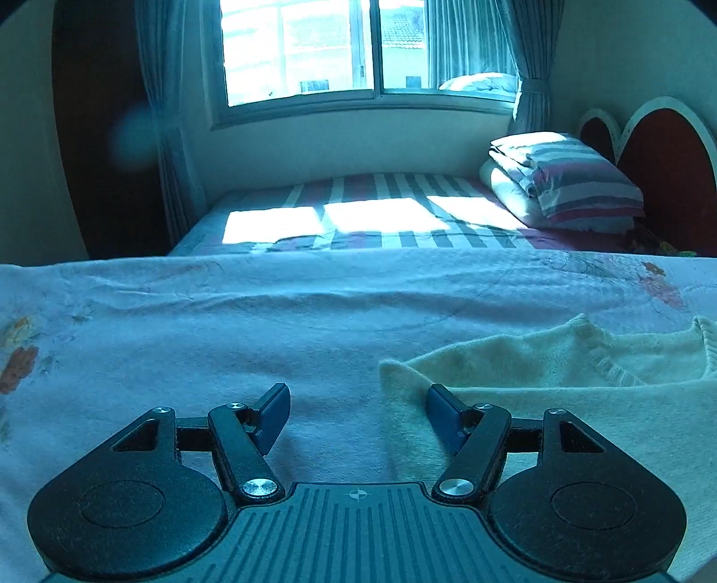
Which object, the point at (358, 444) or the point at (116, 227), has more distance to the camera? The point at (116, 227)
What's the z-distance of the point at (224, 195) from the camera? Approximately 1.63 metres
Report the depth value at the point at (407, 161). Approximately 1.62 metres
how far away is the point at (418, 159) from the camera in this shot Approximately 1.61 metres
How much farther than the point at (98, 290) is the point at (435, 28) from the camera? Approximately 1.86 metres
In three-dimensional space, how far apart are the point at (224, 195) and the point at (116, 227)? Approximately 0.84 metres
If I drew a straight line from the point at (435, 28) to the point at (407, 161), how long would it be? Approximately 1.84 metres
